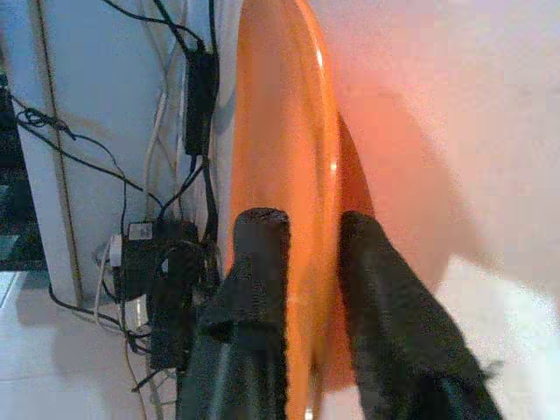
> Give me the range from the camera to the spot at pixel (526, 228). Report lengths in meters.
0.078
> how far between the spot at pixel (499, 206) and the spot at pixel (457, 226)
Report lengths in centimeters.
1.3
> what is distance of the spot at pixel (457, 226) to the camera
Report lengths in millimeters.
94
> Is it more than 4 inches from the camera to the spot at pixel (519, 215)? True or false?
false
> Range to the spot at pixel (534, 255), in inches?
3.0
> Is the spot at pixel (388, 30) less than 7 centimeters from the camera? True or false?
false
